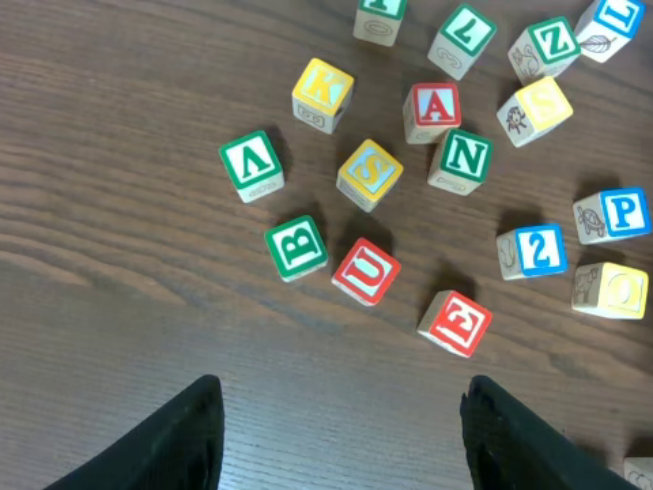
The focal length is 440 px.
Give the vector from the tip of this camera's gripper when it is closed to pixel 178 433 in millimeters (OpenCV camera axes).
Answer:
(-26, -4, -24)

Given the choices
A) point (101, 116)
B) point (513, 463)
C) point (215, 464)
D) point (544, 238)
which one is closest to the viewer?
point (513, 463)

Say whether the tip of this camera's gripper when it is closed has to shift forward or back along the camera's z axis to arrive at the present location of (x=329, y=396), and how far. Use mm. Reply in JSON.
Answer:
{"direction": "forward", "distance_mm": 184}

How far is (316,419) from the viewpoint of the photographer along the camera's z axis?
27.6 centimetres

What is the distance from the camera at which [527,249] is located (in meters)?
0.267

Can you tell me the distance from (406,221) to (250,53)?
0.526 feet

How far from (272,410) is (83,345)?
4.91 inches

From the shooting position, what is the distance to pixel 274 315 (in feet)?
0.936

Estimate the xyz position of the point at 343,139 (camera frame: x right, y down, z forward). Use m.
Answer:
(0.012, -0.073, 0.304)

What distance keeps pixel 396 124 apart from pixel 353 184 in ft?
0.222

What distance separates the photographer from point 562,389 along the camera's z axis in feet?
0.933

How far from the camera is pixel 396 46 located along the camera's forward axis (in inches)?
12.46

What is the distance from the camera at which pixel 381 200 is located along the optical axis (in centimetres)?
29.9

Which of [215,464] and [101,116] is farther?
[101,116]

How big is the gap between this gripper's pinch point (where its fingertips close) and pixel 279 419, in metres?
0.198

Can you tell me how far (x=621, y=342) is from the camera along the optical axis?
0.291 metres

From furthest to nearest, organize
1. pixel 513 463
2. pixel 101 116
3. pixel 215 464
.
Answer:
pixel 101 116 > pixel 215 464 > pixel 513 463

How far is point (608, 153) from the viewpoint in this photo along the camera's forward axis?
0.311 m

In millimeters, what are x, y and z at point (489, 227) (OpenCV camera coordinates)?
(111, -12, 299)

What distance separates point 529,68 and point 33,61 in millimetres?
342

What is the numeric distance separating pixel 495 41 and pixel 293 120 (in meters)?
0.162

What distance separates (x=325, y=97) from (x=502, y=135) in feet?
0.428

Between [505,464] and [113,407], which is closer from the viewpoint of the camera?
[505,464]

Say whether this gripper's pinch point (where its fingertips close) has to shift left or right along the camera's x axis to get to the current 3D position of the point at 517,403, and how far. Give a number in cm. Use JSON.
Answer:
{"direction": "right", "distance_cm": 3.3}

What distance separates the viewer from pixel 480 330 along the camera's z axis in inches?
10.15

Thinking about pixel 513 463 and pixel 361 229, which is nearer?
pixel 513 463

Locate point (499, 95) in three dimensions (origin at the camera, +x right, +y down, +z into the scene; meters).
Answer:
(0.125, -0.107, 0.314)
